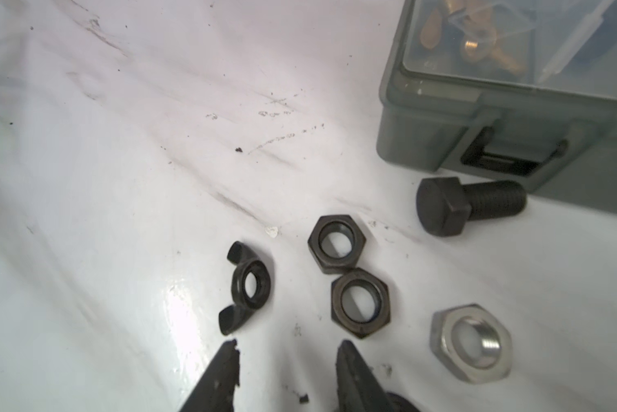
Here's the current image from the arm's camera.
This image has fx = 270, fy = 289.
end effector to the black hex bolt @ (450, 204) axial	36 mm
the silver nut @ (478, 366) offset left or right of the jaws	Right: 71 mm
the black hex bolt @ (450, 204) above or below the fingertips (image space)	Above
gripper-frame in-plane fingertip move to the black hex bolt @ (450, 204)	Right: 69 mm and up: 35 mm
